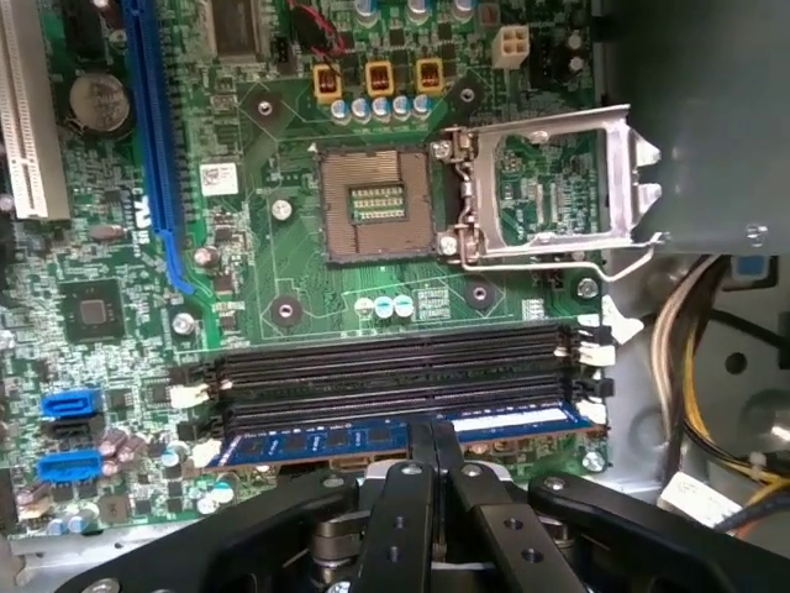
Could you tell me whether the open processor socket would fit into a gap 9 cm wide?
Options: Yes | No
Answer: Yes
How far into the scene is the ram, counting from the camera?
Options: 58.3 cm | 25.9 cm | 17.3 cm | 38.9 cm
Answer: 17.3 cm
